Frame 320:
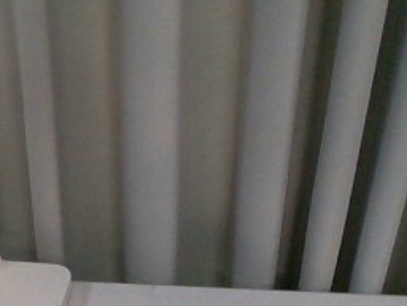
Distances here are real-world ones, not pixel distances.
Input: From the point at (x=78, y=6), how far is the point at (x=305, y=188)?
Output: ~0.254 m
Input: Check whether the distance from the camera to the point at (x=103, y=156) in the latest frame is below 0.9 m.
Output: yes
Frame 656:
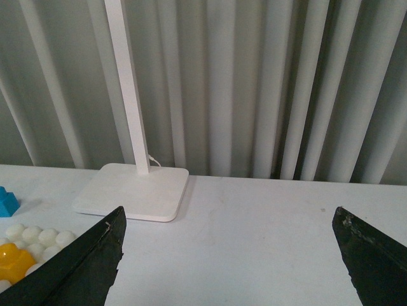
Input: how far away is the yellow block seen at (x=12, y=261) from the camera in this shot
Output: ~0.326 m
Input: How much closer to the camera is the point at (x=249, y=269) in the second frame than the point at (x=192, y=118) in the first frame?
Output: 0.189 m
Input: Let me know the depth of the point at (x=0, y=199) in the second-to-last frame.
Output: ~0.592 m
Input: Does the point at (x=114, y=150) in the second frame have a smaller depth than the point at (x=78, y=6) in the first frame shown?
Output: no
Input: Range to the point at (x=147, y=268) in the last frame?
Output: ~0.377 m
